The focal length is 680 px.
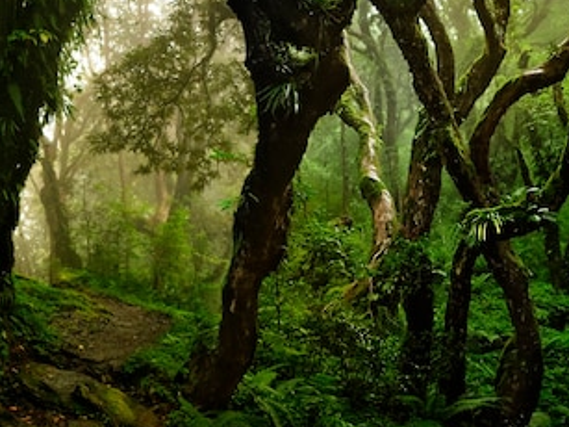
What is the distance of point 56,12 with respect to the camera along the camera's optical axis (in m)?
8.18

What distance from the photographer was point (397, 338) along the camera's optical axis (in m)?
8.20

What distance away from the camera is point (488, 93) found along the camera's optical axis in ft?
64.0

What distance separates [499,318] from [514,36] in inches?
187

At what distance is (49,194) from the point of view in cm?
1816

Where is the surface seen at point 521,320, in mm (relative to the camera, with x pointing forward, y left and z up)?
(6658, -2365, -1059)

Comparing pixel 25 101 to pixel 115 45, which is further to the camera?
pixel 115 45

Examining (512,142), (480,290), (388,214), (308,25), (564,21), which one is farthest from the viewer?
(564,21)

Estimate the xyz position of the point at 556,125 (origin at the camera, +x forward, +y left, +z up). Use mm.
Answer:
(13158, -5471, 1764)

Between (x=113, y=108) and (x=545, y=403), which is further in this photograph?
(x=113, y=108)

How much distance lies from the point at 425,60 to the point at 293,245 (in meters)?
2.67

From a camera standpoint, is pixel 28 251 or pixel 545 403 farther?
pixel 28 251

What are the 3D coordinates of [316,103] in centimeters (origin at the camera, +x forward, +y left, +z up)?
(543, -26, 89)

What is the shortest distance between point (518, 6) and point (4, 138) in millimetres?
7586

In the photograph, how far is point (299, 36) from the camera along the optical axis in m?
5.48

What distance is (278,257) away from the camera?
5881 mm

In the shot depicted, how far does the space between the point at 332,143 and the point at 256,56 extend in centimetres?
1390

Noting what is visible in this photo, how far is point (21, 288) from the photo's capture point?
964 centimetres

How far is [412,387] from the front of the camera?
7288mm

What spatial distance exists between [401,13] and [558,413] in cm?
477

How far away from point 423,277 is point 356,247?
4.07ft

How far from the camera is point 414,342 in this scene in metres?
7.47

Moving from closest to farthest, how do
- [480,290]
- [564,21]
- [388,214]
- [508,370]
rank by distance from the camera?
[508,370]
[388,214]
[480,290]
[564,21]
